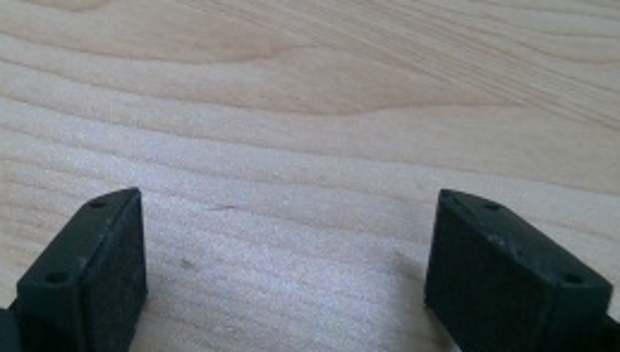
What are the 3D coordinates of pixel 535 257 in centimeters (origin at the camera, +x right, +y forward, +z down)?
(3.0, 7.4, 1.1)

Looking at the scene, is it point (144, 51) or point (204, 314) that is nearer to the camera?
point (204, 314)

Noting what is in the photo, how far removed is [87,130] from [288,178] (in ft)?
0.17

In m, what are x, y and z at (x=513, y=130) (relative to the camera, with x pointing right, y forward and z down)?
(0.050, 0.137, -0.011)

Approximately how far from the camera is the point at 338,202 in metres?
0.12

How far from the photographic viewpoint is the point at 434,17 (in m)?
0.16

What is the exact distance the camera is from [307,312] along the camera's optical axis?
10.5cm

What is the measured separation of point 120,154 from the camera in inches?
4.77

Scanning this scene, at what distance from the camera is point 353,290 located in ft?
0.36

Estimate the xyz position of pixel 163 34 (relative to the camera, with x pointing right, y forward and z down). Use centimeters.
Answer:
(-4.1, 14.4, -3.9)

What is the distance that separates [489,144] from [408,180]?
24mm

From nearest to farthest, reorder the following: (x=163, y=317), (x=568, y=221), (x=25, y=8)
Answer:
(x=163, y=317)
(x=568, y=221)
(x=25, y=8)

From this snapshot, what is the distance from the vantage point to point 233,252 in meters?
0.11

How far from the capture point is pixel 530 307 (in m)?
0.07

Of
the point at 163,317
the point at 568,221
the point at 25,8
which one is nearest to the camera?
the point at 163,317

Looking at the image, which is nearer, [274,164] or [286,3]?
[274,164]

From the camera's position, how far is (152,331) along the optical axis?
0.10 m

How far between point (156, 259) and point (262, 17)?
3.08 inches

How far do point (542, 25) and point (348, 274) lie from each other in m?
0.10

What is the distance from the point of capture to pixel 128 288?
80 mm

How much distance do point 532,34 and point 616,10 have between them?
2.9cm

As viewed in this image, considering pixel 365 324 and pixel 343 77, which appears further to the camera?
pixel 343 77
